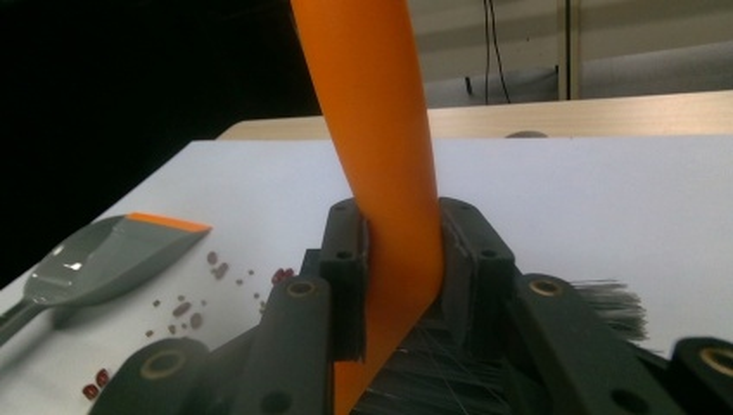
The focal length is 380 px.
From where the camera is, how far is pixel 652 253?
225 mm

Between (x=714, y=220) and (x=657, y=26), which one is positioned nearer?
(x=714, y=220)

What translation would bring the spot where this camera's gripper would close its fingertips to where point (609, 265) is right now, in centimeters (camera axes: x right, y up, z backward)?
(14.0, -2.9, -11.5)

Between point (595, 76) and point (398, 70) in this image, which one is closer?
point (398, 70)

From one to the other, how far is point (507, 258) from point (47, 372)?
0.416m

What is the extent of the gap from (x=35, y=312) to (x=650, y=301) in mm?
493

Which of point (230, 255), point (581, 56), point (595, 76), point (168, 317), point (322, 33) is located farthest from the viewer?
point (595, 76)

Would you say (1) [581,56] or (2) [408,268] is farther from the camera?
(1) [581,56]

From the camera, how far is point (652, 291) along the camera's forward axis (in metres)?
0.208

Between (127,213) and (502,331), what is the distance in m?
0.579

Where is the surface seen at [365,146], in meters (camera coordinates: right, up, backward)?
(0.000, 0.013, -0.083)

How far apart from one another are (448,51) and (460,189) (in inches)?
49.71

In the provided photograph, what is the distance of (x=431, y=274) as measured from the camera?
0.312 ft

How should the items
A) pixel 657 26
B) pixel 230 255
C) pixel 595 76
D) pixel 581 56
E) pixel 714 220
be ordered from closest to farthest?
pixel 714 220 < pixel 230 255 < pixel 657 26 < pixel 581 56 < pixel 595 76

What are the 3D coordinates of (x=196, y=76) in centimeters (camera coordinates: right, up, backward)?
(-50.7, 38.7, -111.7)

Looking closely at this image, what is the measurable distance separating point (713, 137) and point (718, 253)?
115 mm

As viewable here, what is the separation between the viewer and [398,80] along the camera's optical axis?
79 millimetres

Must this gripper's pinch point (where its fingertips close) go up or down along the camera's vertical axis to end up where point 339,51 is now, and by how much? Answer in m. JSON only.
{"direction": "up", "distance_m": 0.038}

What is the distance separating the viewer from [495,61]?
1364mm

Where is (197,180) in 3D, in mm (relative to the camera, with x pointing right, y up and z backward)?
(-237, 37, -529)

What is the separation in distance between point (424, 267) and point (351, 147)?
35 mm

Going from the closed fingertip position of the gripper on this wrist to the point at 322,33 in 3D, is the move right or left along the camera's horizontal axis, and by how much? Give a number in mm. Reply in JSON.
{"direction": "left", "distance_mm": 17}

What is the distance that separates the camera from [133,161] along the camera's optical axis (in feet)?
3.198

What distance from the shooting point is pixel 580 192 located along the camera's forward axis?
11.00 inches

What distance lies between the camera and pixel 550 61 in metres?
1.292

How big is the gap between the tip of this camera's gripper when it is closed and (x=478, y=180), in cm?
23.5

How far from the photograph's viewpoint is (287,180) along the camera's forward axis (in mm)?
443
